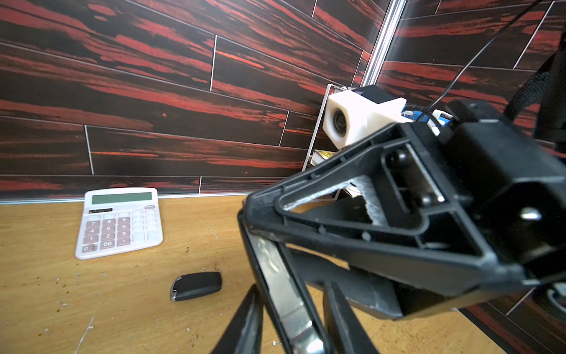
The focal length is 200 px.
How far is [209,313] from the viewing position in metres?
0.309

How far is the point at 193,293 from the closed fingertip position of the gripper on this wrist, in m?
0.291

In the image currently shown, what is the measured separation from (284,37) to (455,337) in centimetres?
73.1

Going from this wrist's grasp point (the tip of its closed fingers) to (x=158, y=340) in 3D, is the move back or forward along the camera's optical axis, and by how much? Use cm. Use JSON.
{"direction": "forward", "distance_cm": 16.8}

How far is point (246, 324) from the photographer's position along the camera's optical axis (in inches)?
2.75

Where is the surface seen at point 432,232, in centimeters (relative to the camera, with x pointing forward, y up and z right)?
(6.8, -1.7, 4.9)

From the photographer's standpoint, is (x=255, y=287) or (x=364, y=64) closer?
(x=255, y=287)

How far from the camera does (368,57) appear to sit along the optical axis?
684mm

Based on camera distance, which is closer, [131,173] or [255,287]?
[255,287]

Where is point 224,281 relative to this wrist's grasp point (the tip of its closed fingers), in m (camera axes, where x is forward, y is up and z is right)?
(0.265, -0.124, -0.119)

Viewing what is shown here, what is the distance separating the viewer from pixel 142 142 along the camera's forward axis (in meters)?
0.467

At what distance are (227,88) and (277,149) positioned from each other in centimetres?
23.8

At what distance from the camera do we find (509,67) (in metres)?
0.437

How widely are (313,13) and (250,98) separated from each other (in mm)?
266

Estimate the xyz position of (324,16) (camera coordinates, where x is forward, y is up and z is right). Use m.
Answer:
(0.542, 0.416, 0.094)

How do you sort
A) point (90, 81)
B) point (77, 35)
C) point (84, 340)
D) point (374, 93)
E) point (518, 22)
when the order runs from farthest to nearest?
point (518, 22), point (90, 81), point (77, 35), point (84, 340), point (374, 93)

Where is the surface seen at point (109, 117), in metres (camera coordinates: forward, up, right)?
(0.417, 0.121, -0.379)

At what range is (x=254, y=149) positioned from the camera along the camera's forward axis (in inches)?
24.63

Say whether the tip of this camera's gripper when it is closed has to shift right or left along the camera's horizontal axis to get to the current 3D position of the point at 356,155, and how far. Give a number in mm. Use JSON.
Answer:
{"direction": "right", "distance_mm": 30}

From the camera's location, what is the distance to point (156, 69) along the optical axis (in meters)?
0.416

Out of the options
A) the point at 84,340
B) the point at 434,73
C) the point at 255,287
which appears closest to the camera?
the point at 255,287

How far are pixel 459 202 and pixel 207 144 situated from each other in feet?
1.853

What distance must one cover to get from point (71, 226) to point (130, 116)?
0.749ft

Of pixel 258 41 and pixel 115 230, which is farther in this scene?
pixel 258 41

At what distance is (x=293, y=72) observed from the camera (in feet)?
1.873

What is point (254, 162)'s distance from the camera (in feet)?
2.127

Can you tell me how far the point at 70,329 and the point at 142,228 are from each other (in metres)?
0.162
